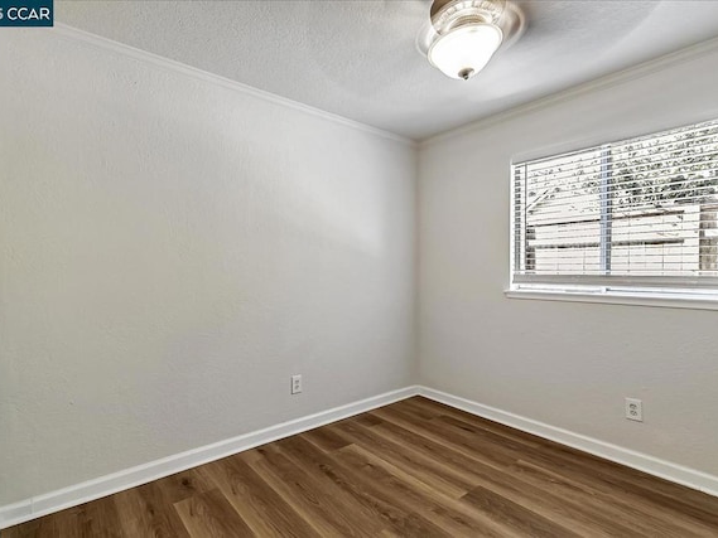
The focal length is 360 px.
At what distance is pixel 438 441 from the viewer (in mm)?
2424

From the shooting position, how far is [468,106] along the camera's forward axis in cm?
262

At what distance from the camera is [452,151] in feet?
10.1

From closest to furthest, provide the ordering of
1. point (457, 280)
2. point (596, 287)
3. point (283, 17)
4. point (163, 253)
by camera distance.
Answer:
point (283, 17) → point (163, 253) → point (596, 287) → point (457, 280)

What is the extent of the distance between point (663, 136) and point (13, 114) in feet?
10.9

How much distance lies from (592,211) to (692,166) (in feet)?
1.66

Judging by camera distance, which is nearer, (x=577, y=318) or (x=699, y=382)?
(x=699, y=382)

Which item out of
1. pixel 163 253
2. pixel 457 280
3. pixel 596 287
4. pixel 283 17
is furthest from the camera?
pixel 457 280

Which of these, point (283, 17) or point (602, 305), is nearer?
point (283, 17)

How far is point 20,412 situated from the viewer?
5.22 feet

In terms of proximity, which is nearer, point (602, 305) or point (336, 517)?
point (336, 517)

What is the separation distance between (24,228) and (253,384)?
1458mm

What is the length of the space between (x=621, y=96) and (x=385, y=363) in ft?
8.15

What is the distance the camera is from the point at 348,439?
2454 mm

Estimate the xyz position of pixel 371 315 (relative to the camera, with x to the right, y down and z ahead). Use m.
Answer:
(0.10, 0.39, 3.02)

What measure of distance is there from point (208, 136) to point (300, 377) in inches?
67.4

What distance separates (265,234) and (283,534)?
5.43 ft

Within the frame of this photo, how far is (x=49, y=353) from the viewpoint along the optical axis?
166 centimetres

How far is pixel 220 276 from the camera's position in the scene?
2.20 m

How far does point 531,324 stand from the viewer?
102 inches

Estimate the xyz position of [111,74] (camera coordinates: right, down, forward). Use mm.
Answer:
(-1287, -1009, 1822)

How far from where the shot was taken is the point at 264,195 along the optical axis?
2.38 metres

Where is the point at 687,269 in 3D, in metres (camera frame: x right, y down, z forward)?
(1.79, 0.00, 2.00)
